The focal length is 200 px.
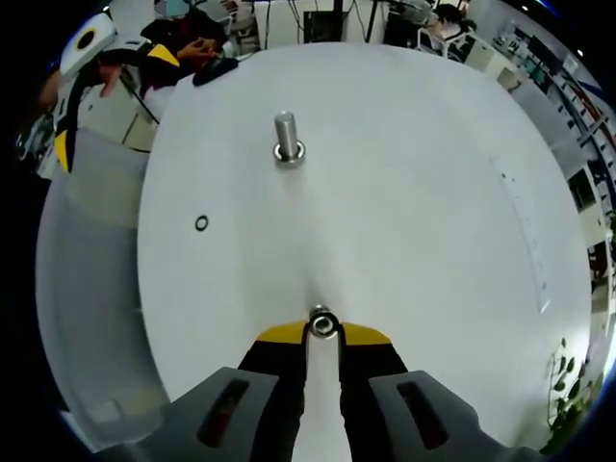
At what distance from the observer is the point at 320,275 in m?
0.190

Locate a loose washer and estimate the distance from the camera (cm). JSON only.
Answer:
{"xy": [200, 222], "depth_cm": 20.5}

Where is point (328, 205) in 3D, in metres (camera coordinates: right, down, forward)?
(0.014, -0.032, 0.211)

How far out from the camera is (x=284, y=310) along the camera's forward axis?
7.11 inches

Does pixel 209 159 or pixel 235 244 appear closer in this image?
pixel 235 244

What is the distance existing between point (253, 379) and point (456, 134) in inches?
15.62

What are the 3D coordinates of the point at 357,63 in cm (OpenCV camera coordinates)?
(9.0, -36.5, 31.0)

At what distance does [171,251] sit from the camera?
0.641 ft

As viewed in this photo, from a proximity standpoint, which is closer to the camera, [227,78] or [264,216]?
[264,216]

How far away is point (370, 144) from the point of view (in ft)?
0.777

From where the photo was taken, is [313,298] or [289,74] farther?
[289,74]

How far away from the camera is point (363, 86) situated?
28.0 cm

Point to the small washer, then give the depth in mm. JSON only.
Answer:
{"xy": [321, 323], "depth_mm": 119}

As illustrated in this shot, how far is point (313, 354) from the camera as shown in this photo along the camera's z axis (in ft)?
0.553

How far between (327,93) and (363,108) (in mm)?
63

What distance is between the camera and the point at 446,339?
16.9 centimetres

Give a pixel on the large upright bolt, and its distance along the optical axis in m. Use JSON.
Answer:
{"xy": [285, 136], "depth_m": 0.181}

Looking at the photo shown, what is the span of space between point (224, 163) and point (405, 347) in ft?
0.968

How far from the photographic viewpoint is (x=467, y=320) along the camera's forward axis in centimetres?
17.3

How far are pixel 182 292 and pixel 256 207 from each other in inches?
4.95
